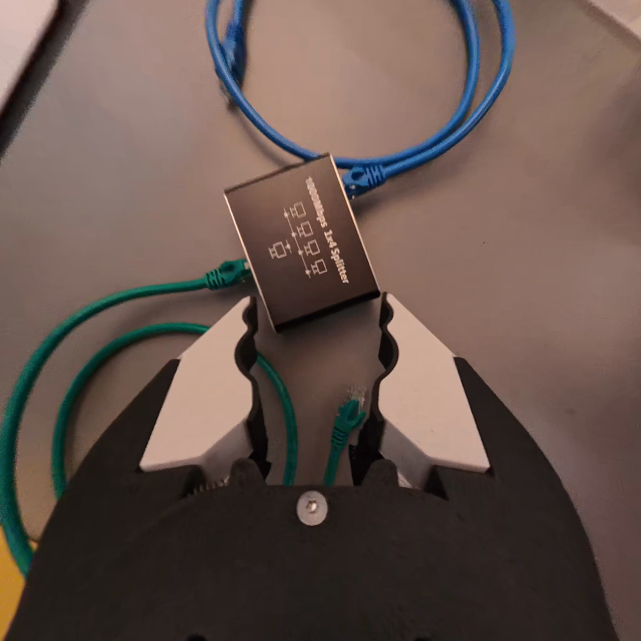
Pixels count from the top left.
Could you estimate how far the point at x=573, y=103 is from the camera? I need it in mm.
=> About 173 mm.
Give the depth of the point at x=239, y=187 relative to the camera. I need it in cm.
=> About 14.4 cm.
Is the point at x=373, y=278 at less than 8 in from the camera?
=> Yes.
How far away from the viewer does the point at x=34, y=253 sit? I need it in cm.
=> About 17.1 cm.
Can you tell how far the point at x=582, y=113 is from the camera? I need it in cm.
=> About 17.4 cm.
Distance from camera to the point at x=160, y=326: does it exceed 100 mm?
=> Yes.
